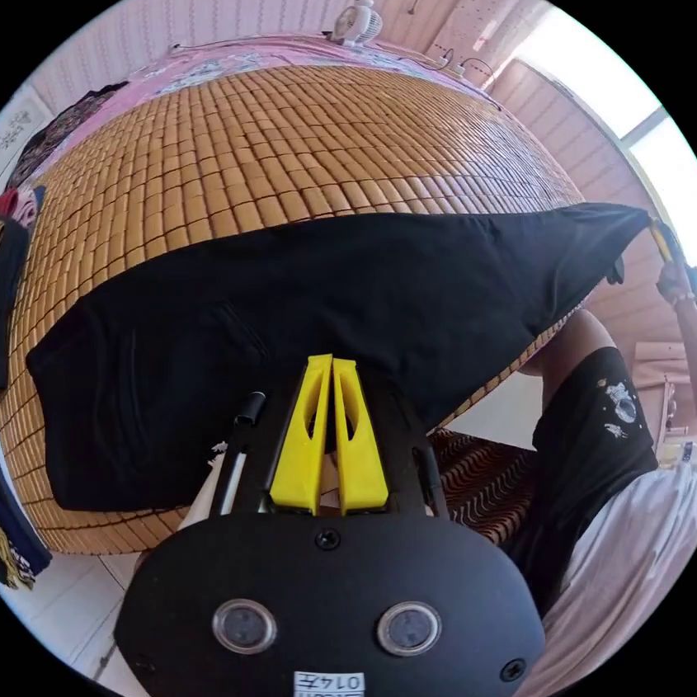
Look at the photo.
The range from the camera to point (423, 552) is 0.04m.
The nearer to the camera, of point (236, 303) and point (362, 291), is point (236, 303).
The estimated depth of point (462, 330) from the camera is 0.24m.
The z-distance from the camera to point (245, 237) is 0.21m.
The depth at point (526, 238) is 0.32m.
The segment joining point (236, 303) and point (462, 330) has a length of 0.23m.
The camera sees point (542, 332) at a depth of 0.28m.
